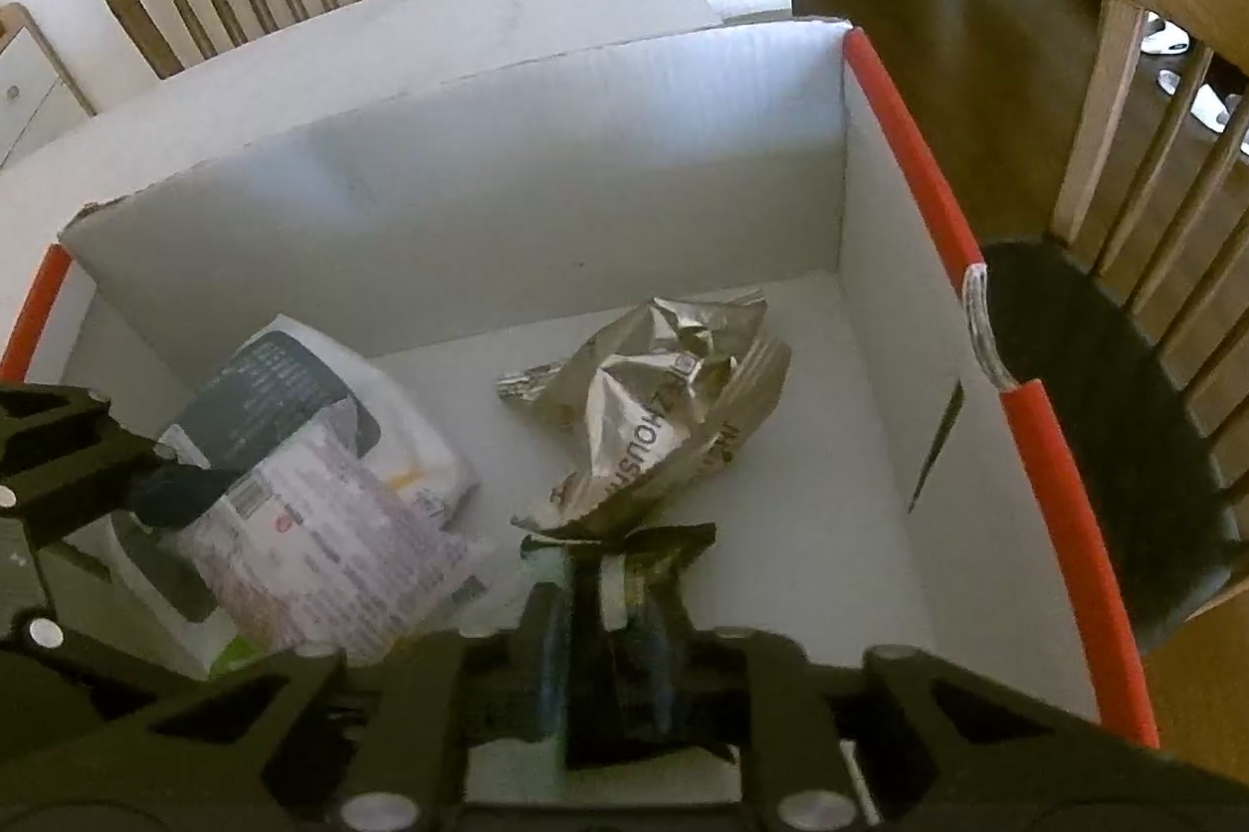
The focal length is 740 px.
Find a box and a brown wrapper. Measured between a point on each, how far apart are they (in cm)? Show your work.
Box: at (460, 229), depth ≈ 23.5 cm
Brown wrapper: at (659, 399), depth ≈ 20.2 cm
Gap in the image plane ≈ 8.5 cm
Depth gap = 23.5 - 20.2 = 3.3 cm
Distance = √(gap in the image plane² + depth gap²) = √(8.5² + 3.3²) = 9.1 cm
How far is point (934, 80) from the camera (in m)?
1.445
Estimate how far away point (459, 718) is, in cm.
7.6
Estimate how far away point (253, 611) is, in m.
0.170
